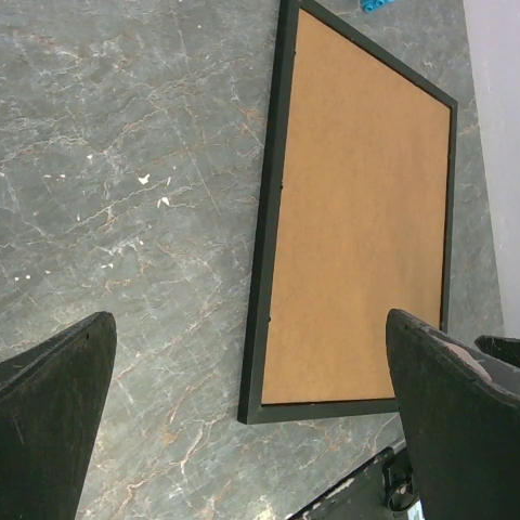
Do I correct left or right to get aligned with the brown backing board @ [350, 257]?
Right.
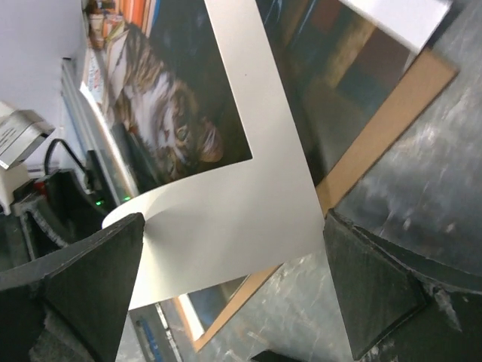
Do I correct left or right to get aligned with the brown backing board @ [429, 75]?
Right.
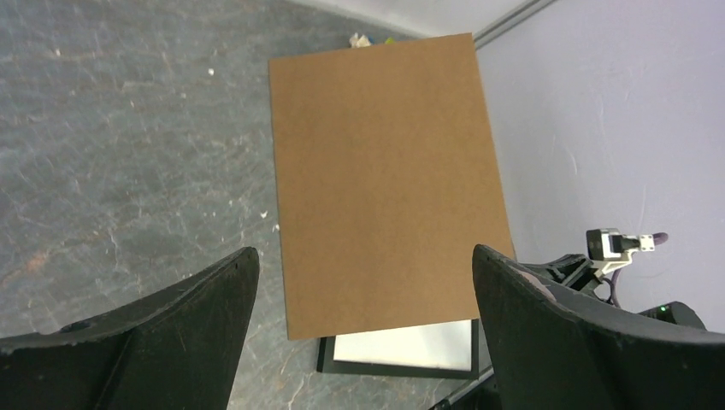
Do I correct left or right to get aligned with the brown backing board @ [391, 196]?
Right.
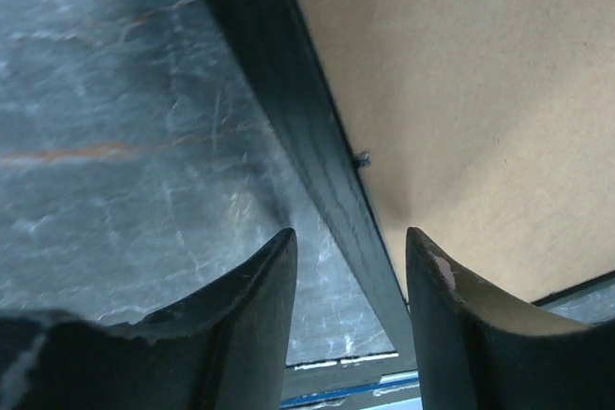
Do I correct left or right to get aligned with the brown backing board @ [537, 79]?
Right.
